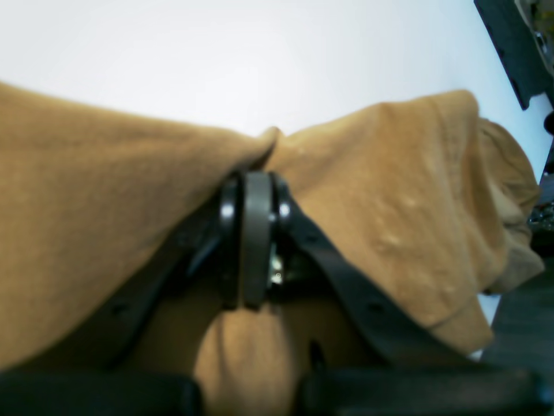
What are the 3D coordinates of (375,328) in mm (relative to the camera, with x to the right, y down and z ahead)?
(19, 23, 61)

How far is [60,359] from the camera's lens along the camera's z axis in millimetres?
49

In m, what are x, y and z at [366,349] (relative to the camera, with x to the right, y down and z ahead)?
(0.017, 0.027, 0.061)

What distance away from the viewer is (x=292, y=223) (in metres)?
0.095

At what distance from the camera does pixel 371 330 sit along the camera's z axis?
2.36 inches

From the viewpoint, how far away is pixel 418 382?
42 mm

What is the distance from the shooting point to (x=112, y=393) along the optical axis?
0.121 ft

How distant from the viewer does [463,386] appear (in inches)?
1.65

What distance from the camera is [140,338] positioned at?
6.0 cm

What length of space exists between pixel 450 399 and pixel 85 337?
0.189 ft

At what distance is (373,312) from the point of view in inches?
2.54

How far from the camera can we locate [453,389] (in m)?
0.042

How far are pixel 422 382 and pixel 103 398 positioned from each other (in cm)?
4.1

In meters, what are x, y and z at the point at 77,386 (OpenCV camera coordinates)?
(-0.025, 0.023, 0.037)
